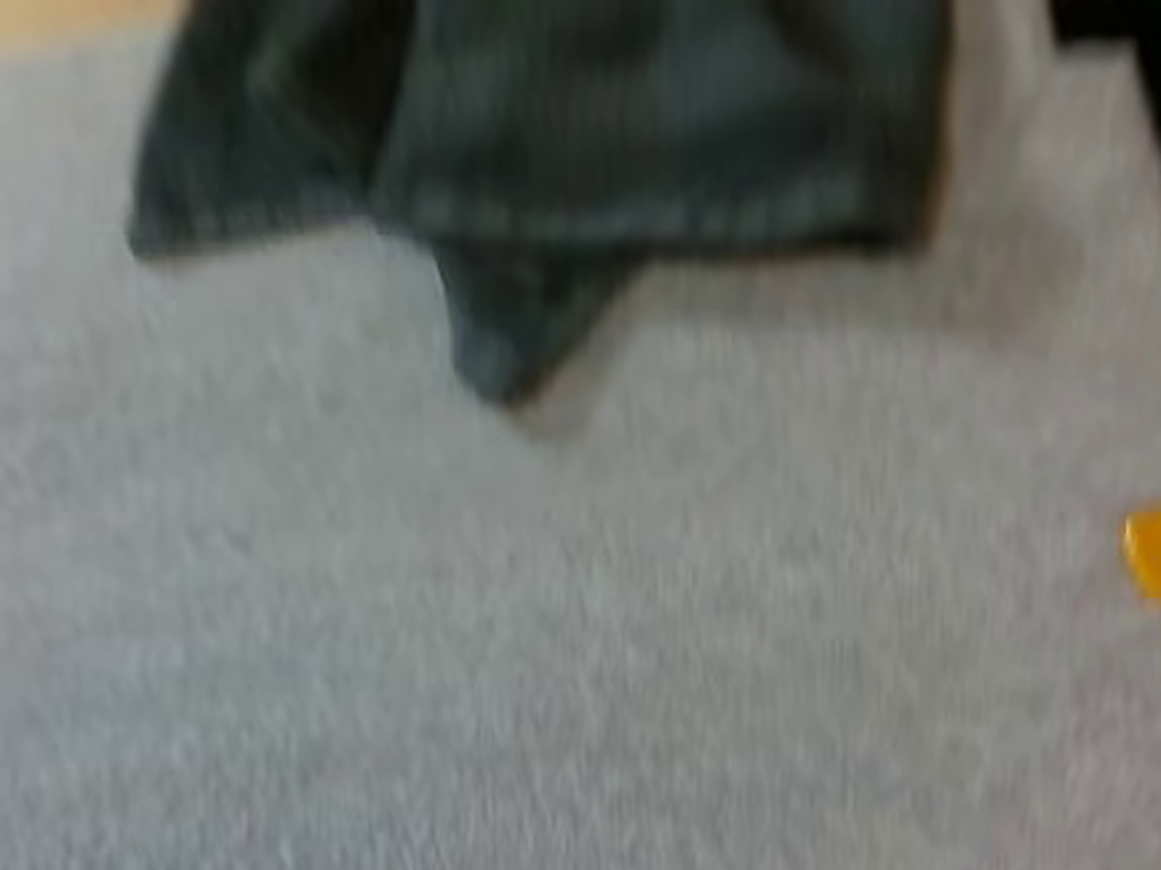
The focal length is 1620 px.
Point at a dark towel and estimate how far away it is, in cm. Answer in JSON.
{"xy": [545, 140], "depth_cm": 51.1}
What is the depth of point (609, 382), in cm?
51.0
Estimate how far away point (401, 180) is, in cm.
51.8
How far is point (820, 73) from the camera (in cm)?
49.9
